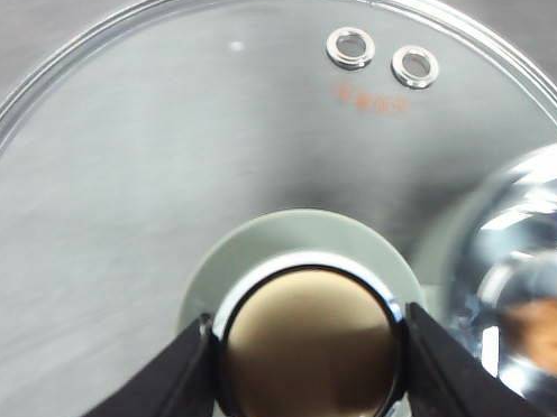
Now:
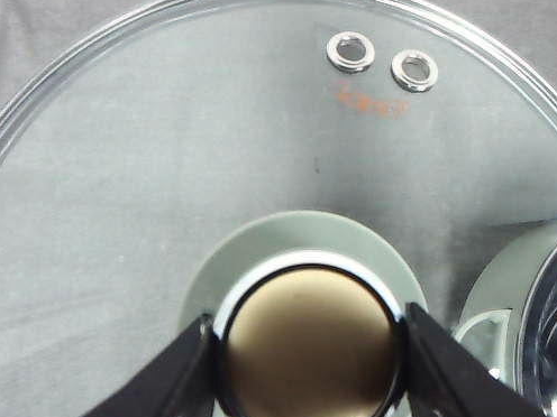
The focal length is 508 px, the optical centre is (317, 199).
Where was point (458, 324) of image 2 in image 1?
hidden
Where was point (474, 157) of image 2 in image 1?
[399, 136]
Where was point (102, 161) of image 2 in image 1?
[27, 197]
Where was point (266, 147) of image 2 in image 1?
[192, 157]
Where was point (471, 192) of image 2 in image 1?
[400, 171]
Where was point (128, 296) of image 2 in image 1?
[71, 328]
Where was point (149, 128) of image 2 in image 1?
[70, 156]
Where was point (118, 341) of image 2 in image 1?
[67, 374]
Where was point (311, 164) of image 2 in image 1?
[239, 167]
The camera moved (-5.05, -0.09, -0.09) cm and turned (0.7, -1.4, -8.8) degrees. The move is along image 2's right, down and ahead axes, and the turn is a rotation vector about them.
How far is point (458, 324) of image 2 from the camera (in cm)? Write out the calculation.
Match in image 1: hidden, so can't triangulate
Depth by eye ≈ 38.9 cm
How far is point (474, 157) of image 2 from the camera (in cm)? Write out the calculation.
Match in image 1: (399, 136)
Lens distortion: small
Corrected for the turn = (399, 136) rotated by (-0.7, 1.4, 8.8) degrees = (420, 156)
Parallax in x = 420 - 474 = -54 px
Pixels from centre = 420 - 317 = 103 px
Depth = (focal length * move right - pixels from centre * move ahead) / parallax = (508 * (-5.05) - 103 * (-0.09)) / (-54) = (-2565.4 - (-9.27)) / (-54) = -2556.13 / (-54) = 47.3 cm
